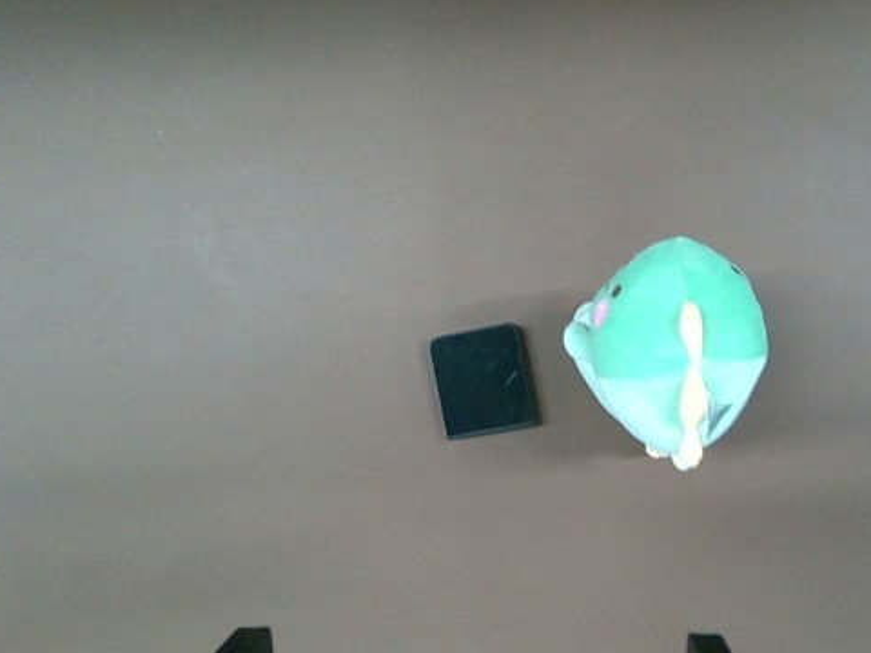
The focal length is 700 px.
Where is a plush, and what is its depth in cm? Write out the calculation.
Location: (666, 345)
Edges: (611, 412), (746, 278)
Size in pixels = sqrt((746 - 611)^2 + (412 - 278)^2) = 190 px
True size: about 10.9 cm
Depth = focal length * true size / size in pixels = 700 * 10.9 / 190 = 40.2 cm
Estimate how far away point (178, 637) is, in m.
0.616
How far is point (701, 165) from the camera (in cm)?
54.0
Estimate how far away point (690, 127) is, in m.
0.537
